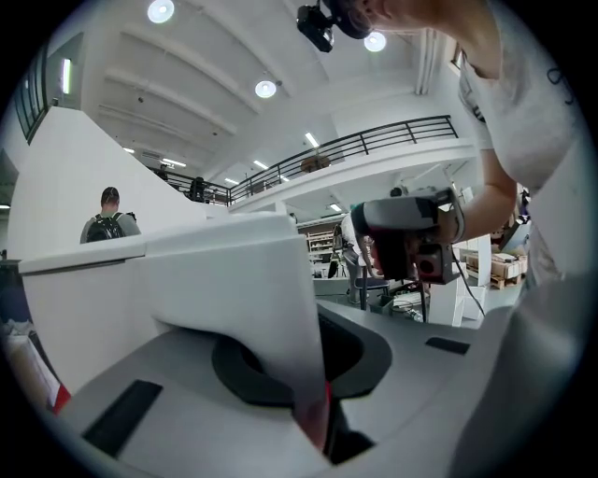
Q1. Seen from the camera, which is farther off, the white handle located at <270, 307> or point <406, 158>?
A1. point <406, 158>

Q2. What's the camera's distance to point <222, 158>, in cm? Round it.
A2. 472

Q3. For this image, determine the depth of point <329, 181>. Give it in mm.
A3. 3465

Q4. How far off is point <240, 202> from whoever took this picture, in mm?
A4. 4435

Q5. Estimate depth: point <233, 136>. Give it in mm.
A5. 4150

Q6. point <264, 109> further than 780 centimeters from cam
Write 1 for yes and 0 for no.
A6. 0

